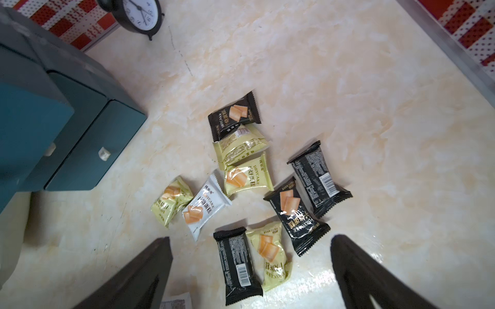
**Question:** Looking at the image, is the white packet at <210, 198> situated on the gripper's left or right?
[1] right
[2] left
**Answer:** [2]

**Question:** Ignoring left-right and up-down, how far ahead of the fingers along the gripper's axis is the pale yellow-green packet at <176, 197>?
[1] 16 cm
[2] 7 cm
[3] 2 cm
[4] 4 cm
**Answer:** [1]

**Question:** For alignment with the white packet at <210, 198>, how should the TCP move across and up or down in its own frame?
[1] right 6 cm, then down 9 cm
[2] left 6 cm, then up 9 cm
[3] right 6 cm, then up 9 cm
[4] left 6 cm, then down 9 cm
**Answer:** [4]

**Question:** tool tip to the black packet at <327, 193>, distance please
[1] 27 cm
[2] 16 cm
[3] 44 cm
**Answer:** [2]

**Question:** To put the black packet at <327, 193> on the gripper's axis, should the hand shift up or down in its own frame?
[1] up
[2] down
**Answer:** [2]

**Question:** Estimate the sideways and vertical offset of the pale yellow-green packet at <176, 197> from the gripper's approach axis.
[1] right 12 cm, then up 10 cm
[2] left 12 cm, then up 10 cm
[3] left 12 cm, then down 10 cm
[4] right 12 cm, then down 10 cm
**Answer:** [3]

